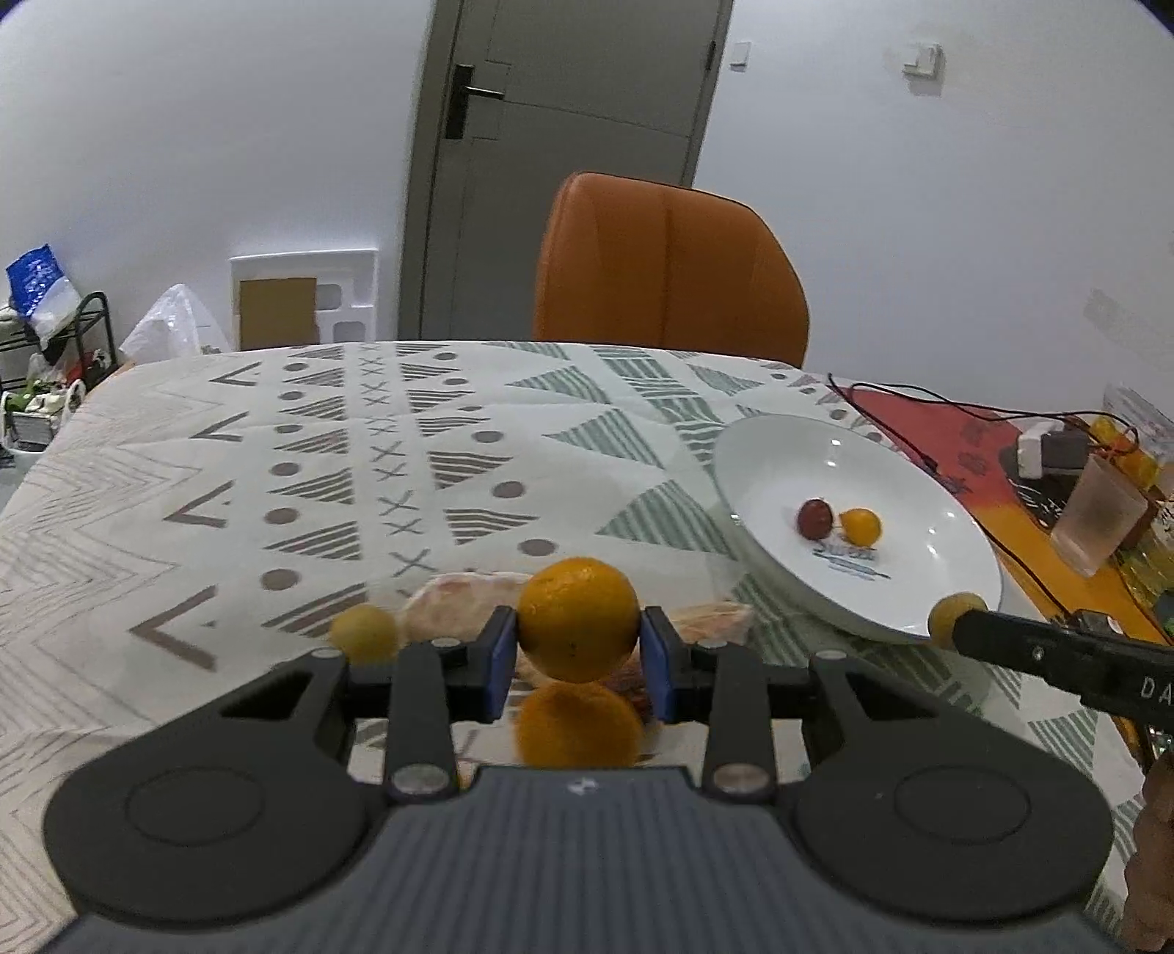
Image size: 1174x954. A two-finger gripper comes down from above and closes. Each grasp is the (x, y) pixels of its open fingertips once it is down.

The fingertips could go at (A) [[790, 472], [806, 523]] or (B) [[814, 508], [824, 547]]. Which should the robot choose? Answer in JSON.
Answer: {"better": "B", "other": "blocked"}

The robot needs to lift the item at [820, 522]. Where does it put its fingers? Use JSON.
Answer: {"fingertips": [[801, 496], [828, 557]]}

